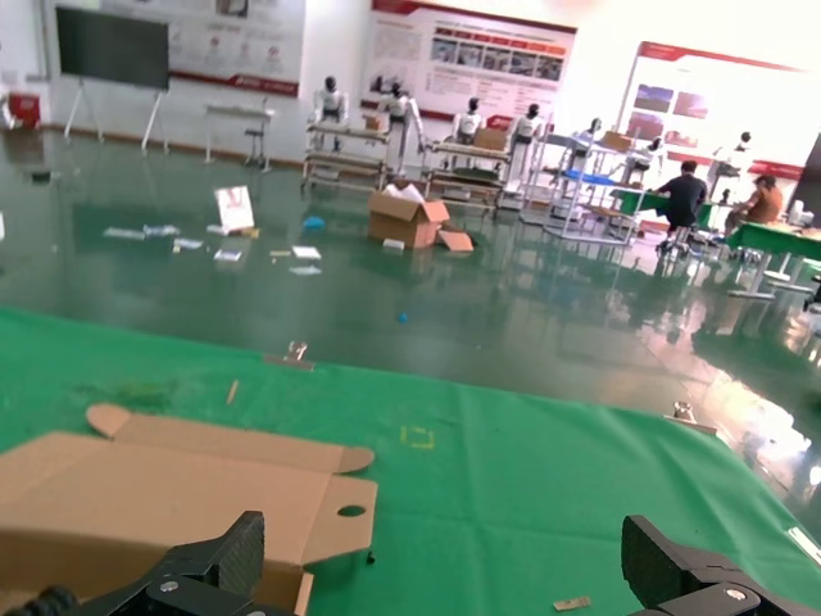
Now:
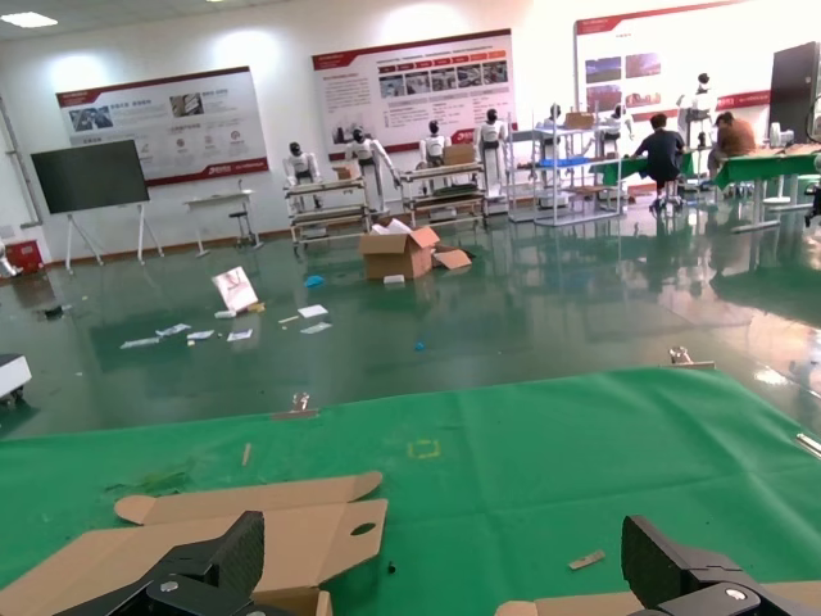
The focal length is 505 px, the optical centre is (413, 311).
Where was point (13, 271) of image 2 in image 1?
[11, 123]
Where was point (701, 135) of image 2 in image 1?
[726, 191]
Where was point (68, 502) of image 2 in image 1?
[35, 392]
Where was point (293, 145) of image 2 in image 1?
[329, 80]
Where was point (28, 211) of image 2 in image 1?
[38, 62]
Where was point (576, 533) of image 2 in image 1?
[564, 571]
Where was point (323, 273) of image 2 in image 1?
[324, 218]
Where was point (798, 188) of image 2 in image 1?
[801, 270]
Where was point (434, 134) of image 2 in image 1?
[471, 111]
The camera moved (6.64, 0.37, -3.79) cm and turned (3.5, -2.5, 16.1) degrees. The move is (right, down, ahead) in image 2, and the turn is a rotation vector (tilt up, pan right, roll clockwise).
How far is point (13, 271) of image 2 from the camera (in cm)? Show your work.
In image 1: (11, 123)
Lens distortion: small
Corrected for the turn = (11, 123) rotated by (-3.5, 2.5, -16.1) degrees = (21, 272)
Disparity in x = 21 − 13 = 8 px, too small to triangulate
Depth ≈ 611.2 cm
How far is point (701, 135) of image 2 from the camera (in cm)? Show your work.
In image 1: (726, 191)
Lens distortion: small
Corrected for the turn = (726, 191) rotated by (-3.5, 2.5, -16.1) degrees = (709, 135)
Disparity in x = 709 − 701 = 8 px, too small to triangulate
Depth ≈ 531.4 cm
